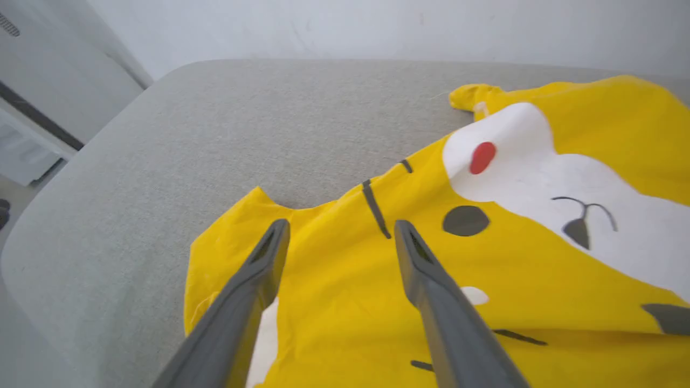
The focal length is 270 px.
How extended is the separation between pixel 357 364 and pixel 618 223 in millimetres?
192

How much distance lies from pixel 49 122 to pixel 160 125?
29.06 inches

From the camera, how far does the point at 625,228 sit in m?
0.165

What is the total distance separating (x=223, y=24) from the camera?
62.3 centimetres

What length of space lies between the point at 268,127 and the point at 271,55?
0.418 m

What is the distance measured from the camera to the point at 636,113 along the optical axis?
0.616ft

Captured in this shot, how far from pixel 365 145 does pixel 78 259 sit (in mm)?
334

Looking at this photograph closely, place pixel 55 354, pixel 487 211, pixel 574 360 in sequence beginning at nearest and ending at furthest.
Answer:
pixel 574 360 < pixel 487 211 < pixel 55 354

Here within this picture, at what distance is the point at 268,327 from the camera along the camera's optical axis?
181 millimetres

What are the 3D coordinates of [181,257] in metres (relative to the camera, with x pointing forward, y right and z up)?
(0.235, -0.143, -0.057)

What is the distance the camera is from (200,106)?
392 millimetres

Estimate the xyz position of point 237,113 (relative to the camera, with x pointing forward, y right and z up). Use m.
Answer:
(0.349, -0.138, 0.105)

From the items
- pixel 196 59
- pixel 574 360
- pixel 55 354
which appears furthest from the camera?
pixel 196 59

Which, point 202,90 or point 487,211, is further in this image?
point 202,90

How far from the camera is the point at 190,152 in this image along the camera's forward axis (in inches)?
12.56

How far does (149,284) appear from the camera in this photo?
234 mm

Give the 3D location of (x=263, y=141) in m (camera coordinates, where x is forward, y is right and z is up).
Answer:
(0.296, -0.088, 0.057)

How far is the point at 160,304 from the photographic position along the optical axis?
0.222m

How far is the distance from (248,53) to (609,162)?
2.357 feet

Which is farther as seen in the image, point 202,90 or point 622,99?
point 202,90

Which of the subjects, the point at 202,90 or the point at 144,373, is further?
the point at 202,90

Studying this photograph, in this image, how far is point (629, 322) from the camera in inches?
5.00
